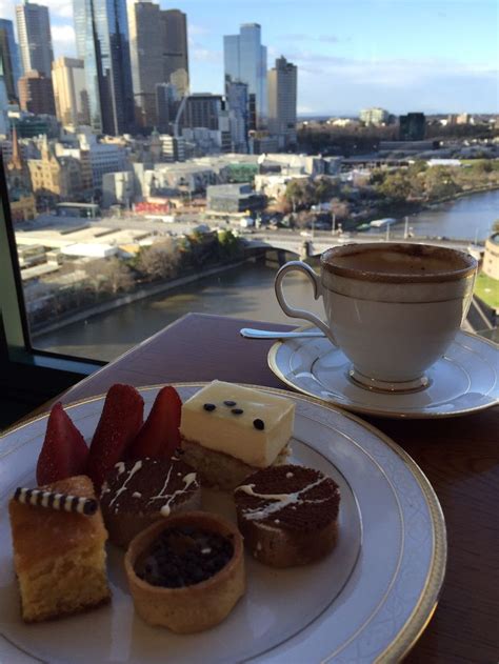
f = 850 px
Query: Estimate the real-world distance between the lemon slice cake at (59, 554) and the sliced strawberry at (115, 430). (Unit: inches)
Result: That's roughly 3.3 in.
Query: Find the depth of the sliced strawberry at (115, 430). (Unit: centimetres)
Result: Its depth is about 39.6 cm.
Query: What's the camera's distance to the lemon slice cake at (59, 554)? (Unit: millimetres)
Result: Roughly 320 mm.
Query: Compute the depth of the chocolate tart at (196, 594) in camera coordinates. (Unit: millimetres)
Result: Roughly 309 mm from the viewpoint.
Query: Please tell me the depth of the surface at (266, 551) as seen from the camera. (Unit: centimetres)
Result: I'd estimate 33.5 cm.
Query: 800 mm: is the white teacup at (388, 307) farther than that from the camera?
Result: Nope
